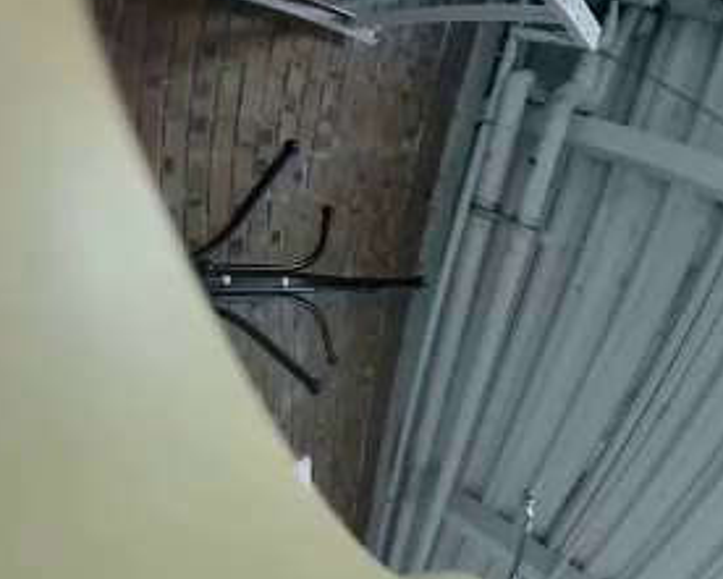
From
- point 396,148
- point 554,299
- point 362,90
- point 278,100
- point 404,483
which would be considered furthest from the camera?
point 404,483

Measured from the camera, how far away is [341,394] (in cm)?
164.6

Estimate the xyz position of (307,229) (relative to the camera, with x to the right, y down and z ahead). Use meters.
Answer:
(-0.163, -0.185, 1.291)

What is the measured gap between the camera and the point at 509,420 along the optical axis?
181.9 centimetres

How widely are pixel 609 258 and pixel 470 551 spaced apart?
1.90m

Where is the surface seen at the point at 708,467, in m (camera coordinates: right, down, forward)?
(1.431, 0.624, 1.123)

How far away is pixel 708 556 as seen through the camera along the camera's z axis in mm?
1048

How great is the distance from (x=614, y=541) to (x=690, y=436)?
0.69 m

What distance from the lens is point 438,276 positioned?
1560mm

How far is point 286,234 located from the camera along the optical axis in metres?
1.24

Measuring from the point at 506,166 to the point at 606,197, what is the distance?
46.8 centimetres

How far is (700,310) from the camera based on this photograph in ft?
3.96

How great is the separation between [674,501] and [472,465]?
1089mm

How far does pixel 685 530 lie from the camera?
1150mm

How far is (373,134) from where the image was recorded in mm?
1346

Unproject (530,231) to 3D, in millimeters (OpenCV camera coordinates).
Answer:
(563, -223, 1333)

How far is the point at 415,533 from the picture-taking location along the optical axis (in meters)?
1.91

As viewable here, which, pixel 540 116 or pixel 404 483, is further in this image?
pixel 404 483

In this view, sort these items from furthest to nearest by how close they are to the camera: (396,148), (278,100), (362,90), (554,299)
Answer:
1. (554,299)
2. (396,148)
3. (362,90)
4. (278,100)

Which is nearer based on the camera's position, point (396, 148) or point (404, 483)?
point (396, 148)

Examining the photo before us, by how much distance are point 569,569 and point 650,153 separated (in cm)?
197.6

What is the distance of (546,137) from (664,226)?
593mm

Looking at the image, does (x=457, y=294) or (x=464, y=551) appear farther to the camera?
(x=464, y=551)
